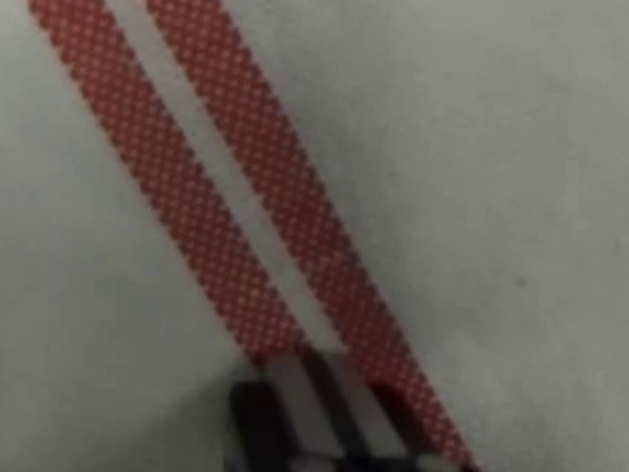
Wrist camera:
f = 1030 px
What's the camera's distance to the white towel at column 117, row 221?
About 16.6 cm

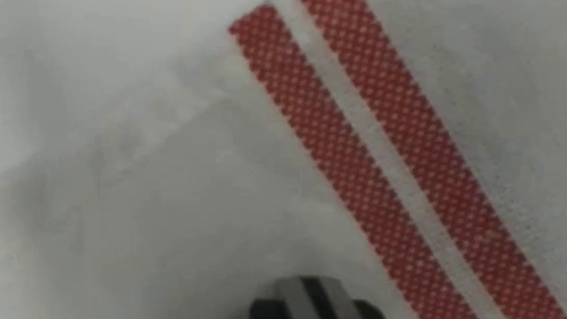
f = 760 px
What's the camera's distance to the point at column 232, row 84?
About 17.6 cm

